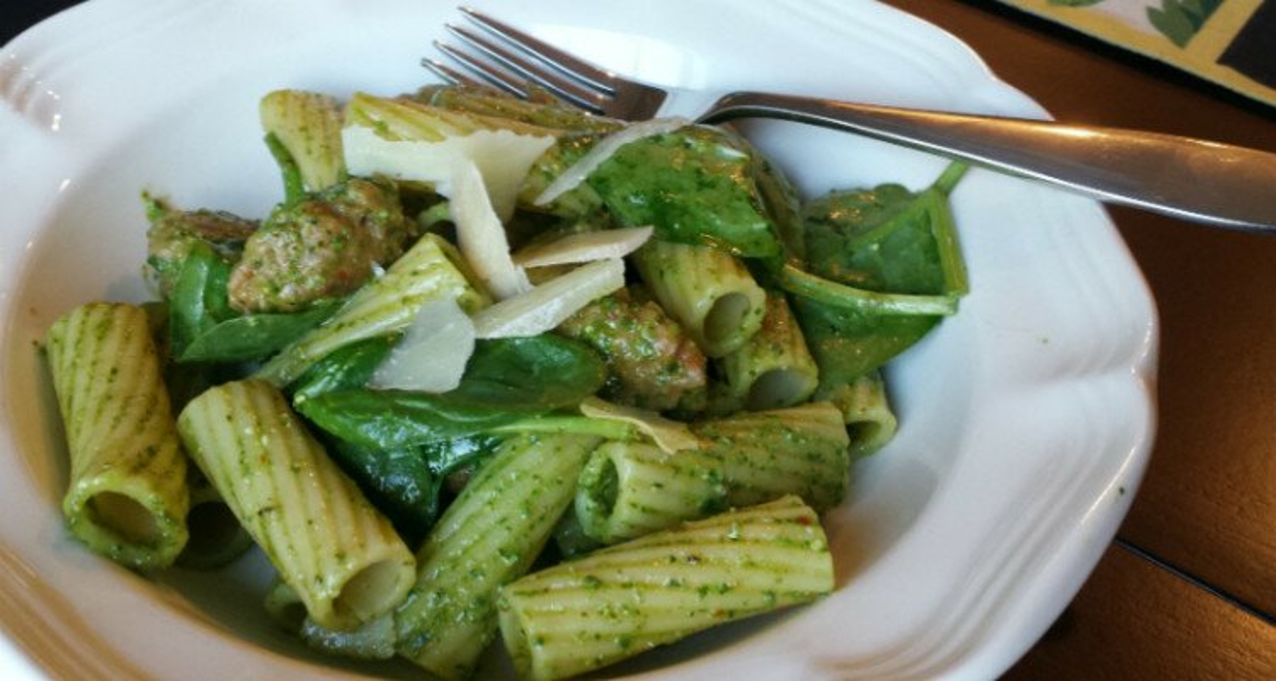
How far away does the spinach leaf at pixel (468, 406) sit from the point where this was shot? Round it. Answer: 11 inches.
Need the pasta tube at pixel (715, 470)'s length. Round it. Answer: 2 inches.
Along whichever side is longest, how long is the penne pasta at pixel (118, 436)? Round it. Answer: 2 inches.
